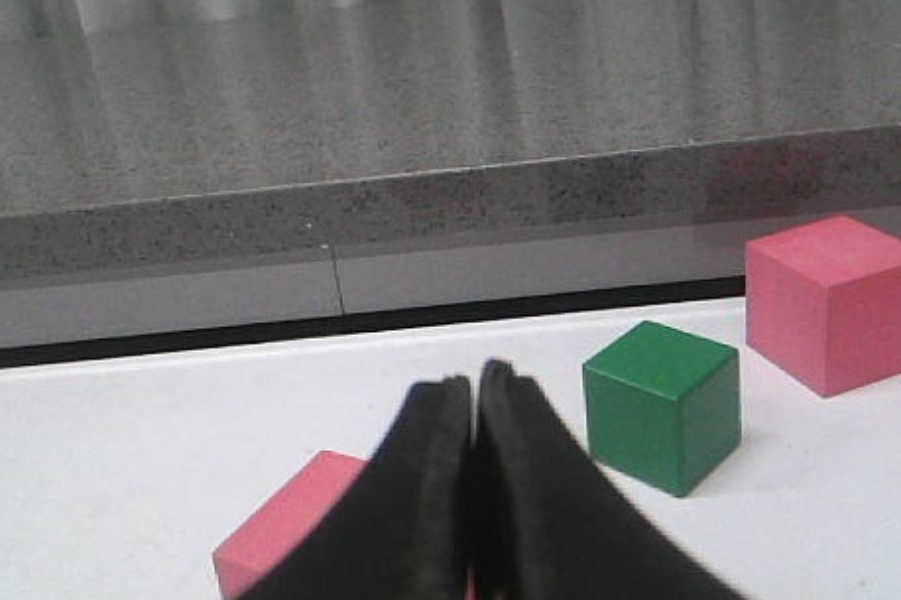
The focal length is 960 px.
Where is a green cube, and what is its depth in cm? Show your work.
Pixel: (663, 404)
Edge pixels: (661, 325), (661, 490)
Apparent size = 490 - 325 = 165 px
True size: about 7.2 cm
Distance = focal length * true size / apparent size = 960 * 7.2 / 165 = 41.9 cm
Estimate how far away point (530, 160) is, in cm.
52.9
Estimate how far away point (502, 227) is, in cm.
54.6
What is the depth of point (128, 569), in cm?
40.4
